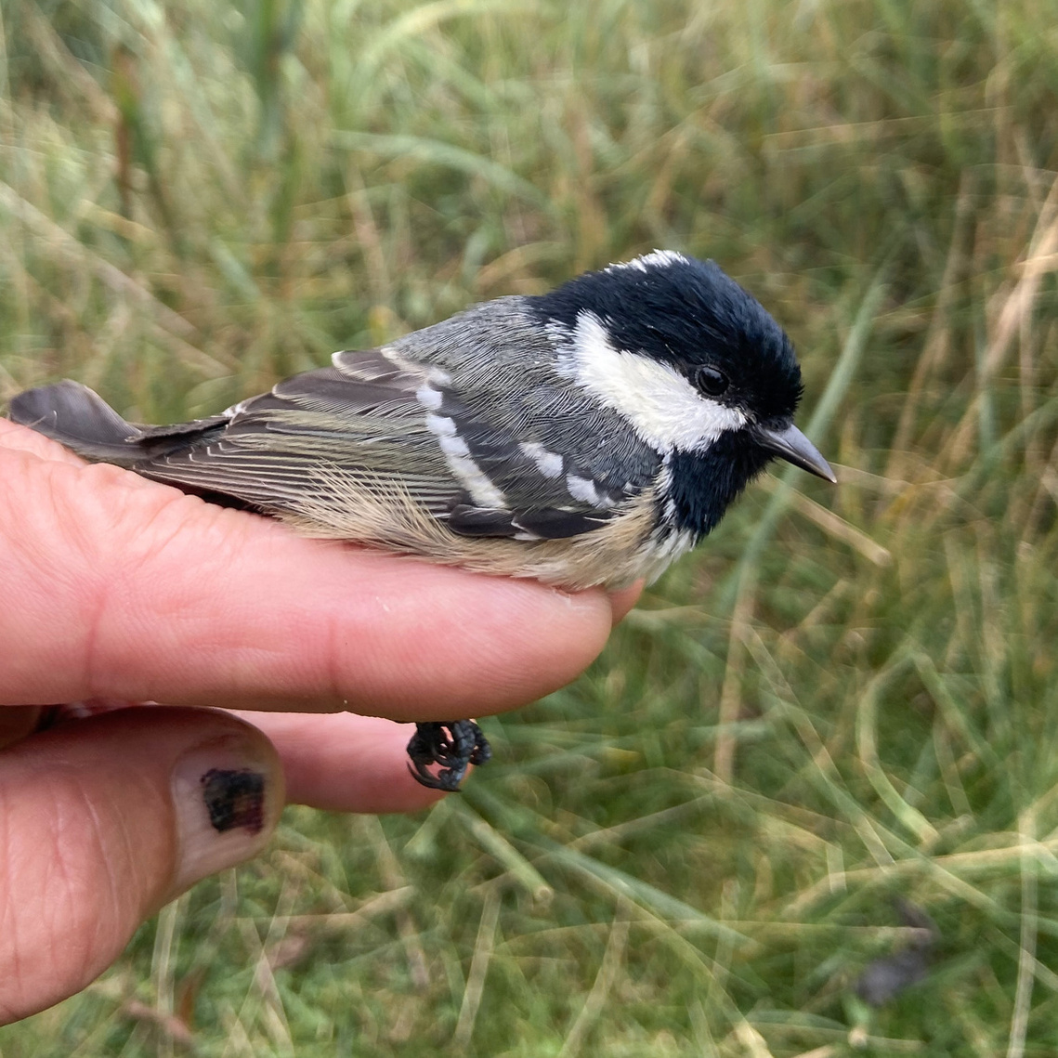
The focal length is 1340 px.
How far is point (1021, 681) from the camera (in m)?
0.207
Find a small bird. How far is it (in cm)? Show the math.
Pixel: (499, 435)
Endpoints: (22, 423), (797, 403)
Apparent span = sqrt((797 - 22)**2 + (423 - 403)**2) = 775 px
Physical span ~ 9.3 cm
Depth = focal length * physical span / apparent span = 1340 * 9.3 / 775 = 16.1 cm
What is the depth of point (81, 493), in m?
0.146
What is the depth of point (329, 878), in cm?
20.7
